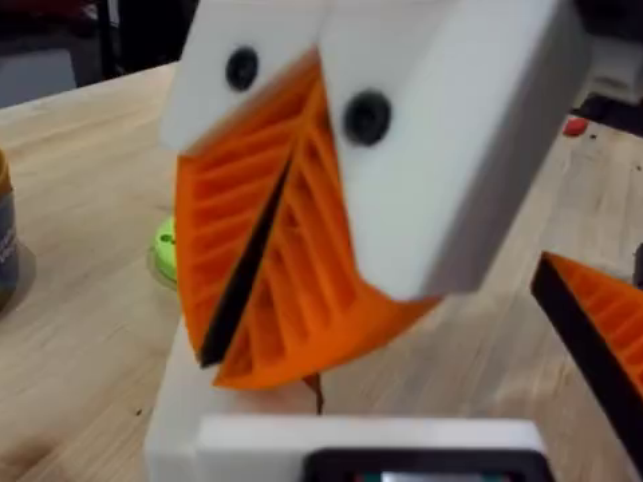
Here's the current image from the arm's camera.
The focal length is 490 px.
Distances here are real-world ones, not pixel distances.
direct distance the spot at (261,114)–the spot at (225,364): 7.3 cm
lens-to-spot at (288,406) distance: 11.8 cm
the spot at (407,24) ↔ the spot at (544,176) distance: 63.8 cm
distance the spot at (402,249) to the spot at (630,212): 64.3 cm
